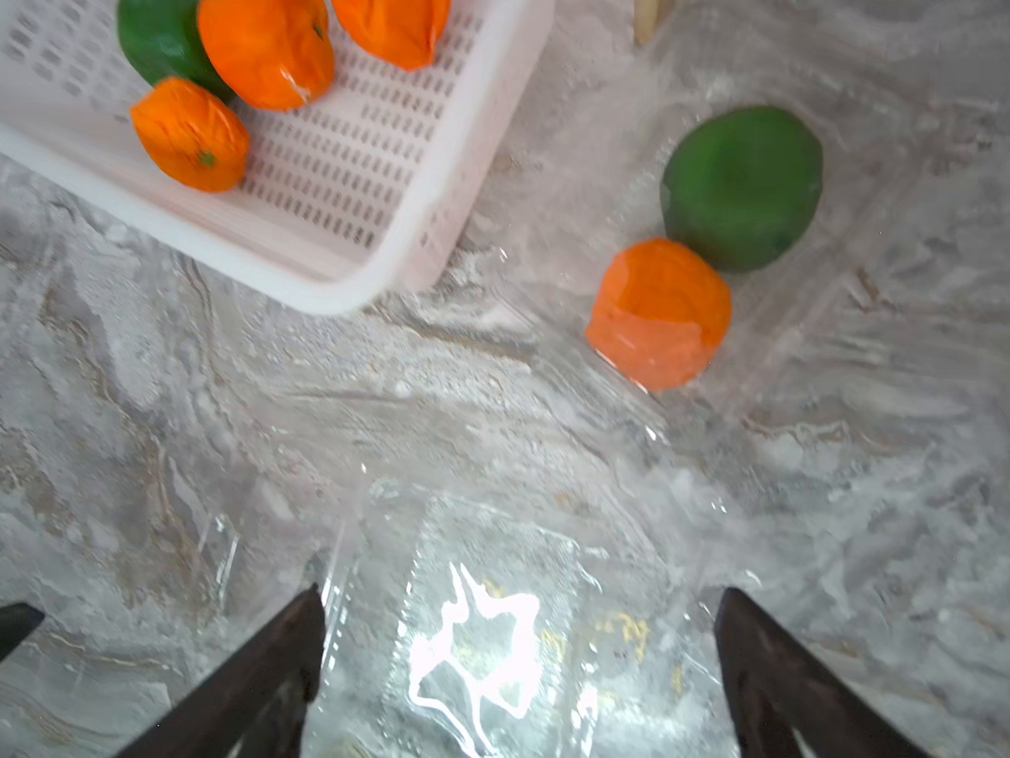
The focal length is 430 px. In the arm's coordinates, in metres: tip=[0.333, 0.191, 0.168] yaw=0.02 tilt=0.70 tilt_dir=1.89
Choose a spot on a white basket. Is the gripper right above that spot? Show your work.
White basket: pixel (327, 288)
Where the gripper would land: (579, 523)
Offset right in the image ≈ -0.092 m
Offset up in the image ≈ 0.096 m
Image right, in the arm's axes = (cos(yaw), sin(yaw)) = (cos(0.02), sin(0.02)) = (1.000, 0.020)
Image up, in the arm's axes = (-sin(yaw), cos(yaw)) = (-0.020, 1.000)
Move = offset right × image right + offset up × image up = -0.092 × (1.000, 0.020) + 0.096 × (-0.020, 1.000) = (-0.094, 0.094) m
Goal = tip + move = (0.333, 0.191) + (-0.094, 0.094) = (0.239, 0.285) m
Length of the move = √((-0.094)² + 0.094²) = 0.133 m
Lined up (within 0.02 m)? 0.133 ≥ 0.02, so no
